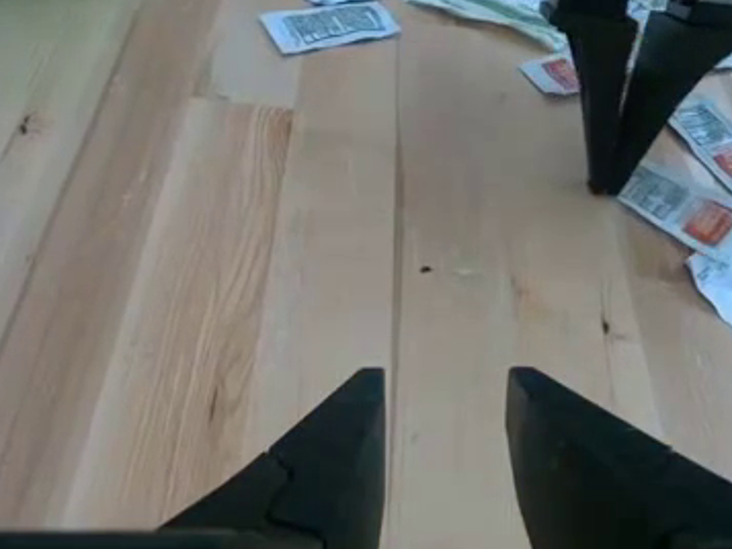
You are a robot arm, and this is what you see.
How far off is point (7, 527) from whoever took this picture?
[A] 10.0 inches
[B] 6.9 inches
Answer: B
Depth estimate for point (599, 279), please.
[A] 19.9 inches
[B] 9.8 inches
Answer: B
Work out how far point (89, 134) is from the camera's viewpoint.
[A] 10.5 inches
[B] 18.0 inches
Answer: A
